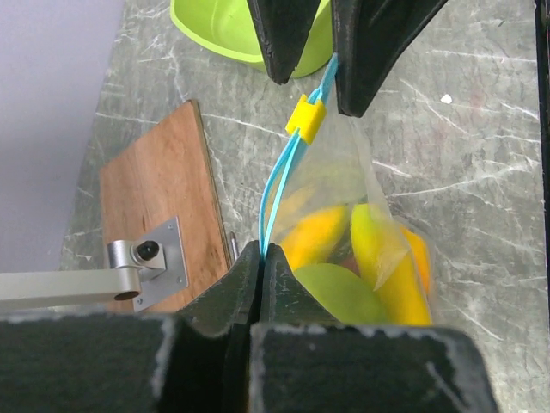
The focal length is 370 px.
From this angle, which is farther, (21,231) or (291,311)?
(21,231)

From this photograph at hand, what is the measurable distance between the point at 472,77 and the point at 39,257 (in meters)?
0.694

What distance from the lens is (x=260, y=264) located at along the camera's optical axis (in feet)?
0.388

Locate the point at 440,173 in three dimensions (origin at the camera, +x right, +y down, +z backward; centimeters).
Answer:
(15.0, -3.0, -33.2)

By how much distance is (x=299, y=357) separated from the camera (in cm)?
3.2

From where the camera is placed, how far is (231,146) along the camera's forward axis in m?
0.490

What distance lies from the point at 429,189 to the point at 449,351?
328 millimetres

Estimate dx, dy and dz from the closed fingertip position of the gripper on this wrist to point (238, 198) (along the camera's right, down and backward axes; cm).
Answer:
(-4.2, -2.8, -31.1)

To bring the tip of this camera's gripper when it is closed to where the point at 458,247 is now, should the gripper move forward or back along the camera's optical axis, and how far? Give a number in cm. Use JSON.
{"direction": "forward", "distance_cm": 15.9}

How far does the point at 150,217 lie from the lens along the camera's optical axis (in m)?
0.526

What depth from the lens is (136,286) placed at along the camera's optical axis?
1.396 feet

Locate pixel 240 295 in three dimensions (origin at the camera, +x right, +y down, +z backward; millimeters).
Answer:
(-9, 22, -92)

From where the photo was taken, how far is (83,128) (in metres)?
0.713

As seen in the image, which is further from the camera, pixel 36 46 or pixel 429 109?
pixel 36 46

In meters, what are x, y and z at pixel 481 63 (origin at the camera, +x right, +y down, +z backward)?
(0.191, -0.132, -0.337)

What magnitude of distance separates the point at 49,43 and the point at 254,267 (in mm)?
744

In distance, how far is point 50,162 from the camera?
663 millimetres

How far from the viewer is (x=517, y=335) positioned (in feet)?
0.887

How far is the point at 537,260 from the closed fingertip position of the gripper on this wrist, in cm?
24.0

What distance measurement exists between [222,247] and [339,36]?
338 millimetres

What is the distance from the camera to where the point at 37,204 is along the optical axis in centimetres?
64.4

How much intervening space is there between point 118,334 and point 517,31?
0.410 m

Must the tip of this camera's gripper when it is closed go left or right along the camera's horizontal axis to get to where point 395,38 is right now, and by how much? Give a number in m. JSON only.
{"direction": "right", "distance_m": 0.049}

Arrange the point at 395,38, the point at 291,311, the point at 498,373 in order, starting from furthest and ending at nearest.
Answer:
1. the point at 498,373
2. the point at 395,38
3. the point at 291,311

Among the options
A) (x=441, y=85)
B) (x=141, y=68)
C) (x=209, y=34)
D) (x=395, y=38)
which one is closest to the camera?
(x=395, y=38)

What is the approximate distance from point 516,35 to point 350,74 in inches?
11.34

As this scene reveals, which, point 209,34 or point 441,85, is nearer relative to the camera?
point 441,85
